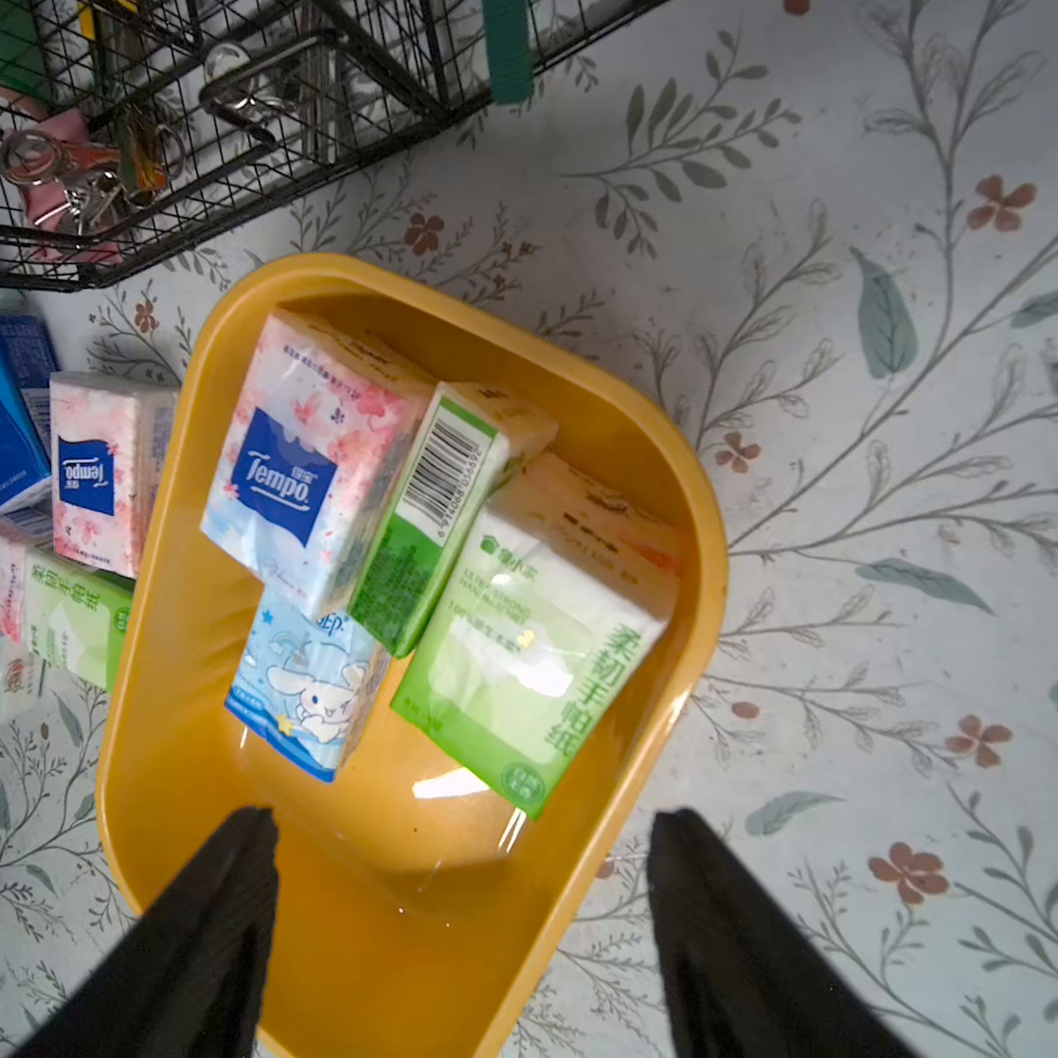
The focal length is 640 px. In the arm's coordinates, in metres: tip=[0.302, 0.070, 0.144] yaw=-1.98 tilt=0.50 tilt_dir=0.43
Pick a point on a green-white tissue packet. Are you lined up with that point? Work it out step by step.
Green-white tissue packet: at (557, 605)
Going straight down, the gripper lands at: (583, 653)
Gap right in the image ≈ -0.007 m
Gap up in the image ≈ 0.011 m
Image right, in the arm's axes = (cos(yaw), sin(yaw)) = (cos(-1.98), sin(-1.98)) = (-0.398, -0.917)
Image up, in the arm's axes = (-sin(yaw), cos(yaw)) = (0.917, -0.398)
Move = gap right · image right + gap up · image up = -0.007 · (-0.398, -0.917) + 0.011 · (0.917, -0.398) = (0.013, 0.002) m
New position = tip + move = (0.302, 0.070) + (0.013, 0.002) = (0.315, 0.072) m
Length of the move = √(0.013² + 0.002²) = 0.013 m
Lined up (within 0.02 m)? 0.013 < 0.02, so yes
